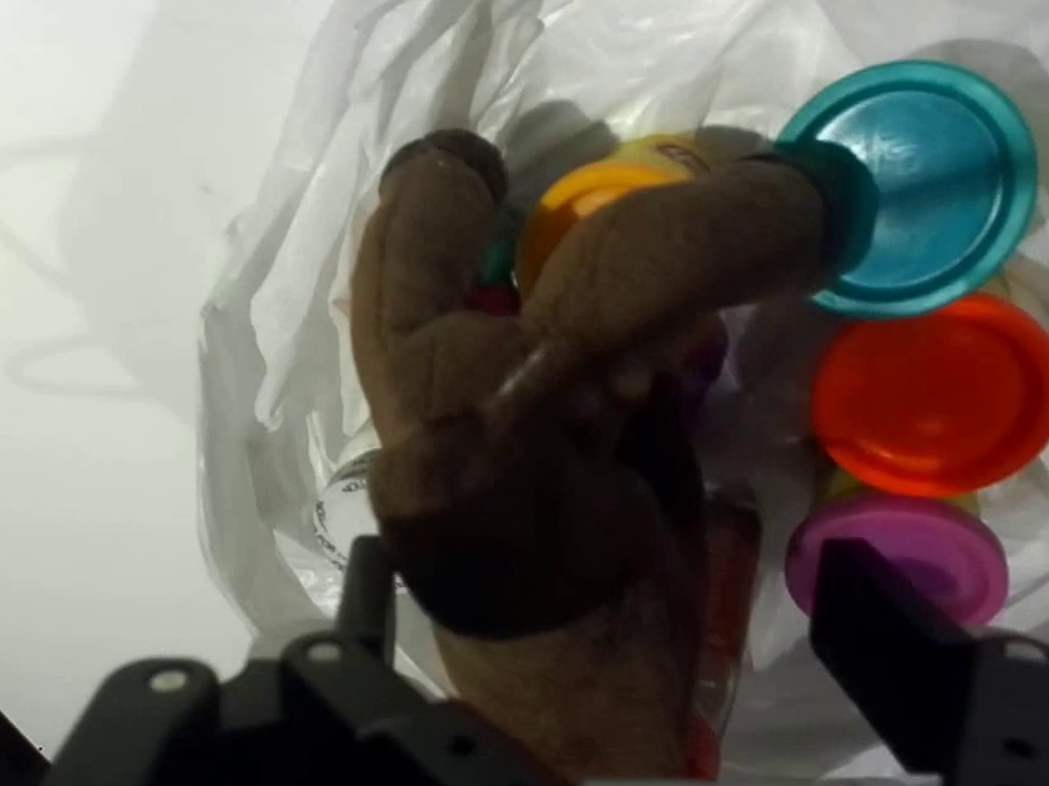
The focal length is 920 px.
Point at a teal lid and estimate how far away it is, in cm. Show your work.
Position in the image: (917, 117)
Edge pixels: (885, 65), (944, 303)
Apparent size = √((944 - 885)² + (303 - 65)²) = 245 px
Real size ≈ 4.8 cm
Distance from the camera = focal length × real size / apparent size = 920 × 4.8 / 245 = 18.0 cm
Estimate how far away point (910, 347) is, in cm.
20.6
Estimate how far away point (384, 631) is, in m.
0.130
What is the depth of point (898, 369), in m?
0.209
